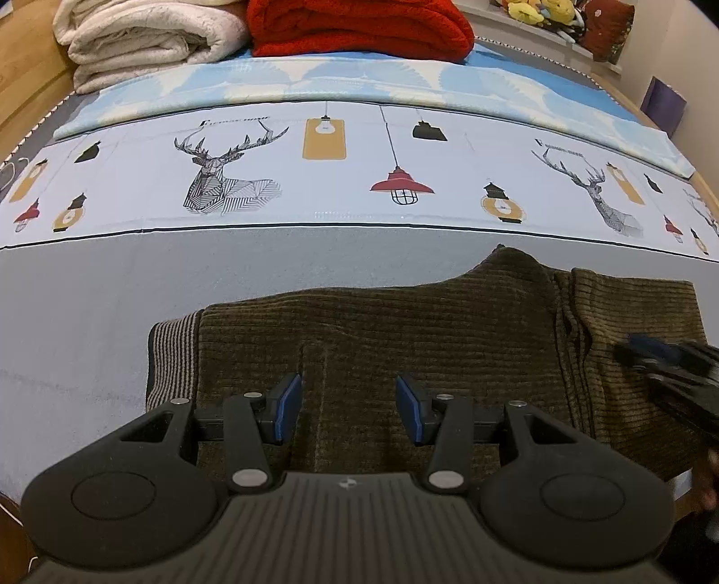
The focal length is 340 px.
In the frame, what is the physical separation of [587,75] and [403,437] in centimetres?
173.3

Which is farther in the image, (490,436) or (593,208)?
(593,208)

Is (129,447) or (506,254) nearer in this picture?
(129,447)

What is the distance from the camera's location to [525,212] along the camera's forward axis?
39.9 cm

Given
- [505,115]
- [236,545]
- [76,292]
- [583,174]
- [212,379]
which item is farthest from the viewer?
[505,115]

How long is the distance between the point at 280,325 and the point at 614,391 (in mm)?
307

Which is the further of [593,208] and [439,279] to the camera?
[593,208]

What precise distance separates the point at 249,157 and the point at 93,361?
328 millimetres

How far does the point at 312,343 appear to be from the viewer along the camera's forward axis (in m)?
0.239

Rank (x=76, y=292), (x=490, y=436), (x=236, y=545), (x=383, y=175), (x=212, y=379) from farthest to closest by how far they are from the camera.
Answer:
(x=383, y=175) > (x=76, y=292) > (x=212, y=379) > (x=490, y=436) > (x=236, y=545)

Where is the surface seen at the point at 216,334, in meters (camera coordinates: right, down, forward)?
(-0.095, 0.024, 0.225)

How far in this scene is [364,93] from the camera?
21.27 inches

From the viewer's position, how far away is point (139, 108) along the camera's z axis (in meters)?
0.512

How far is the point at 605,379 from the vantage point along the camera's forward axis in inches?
9.52

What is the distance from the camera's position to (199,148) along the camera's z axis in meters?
0.433

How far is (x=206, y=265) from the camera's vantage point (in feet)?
1.051

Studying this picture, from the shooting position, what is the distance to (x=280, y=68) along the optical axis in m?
0.612

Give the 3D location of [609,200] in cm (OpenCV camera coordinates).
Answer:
(46.7, -18.1, 45.0)

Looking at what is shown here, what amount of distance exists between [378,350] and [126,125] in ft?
2.149

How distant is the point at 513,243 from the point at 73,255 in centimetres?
55.1

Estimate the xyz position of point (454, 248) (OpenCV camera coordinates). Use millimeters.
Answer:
(115, -57, 352)

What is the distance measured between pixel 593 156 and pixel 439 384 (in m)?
0.658

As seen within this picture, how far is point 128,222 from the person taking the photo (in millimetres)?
349
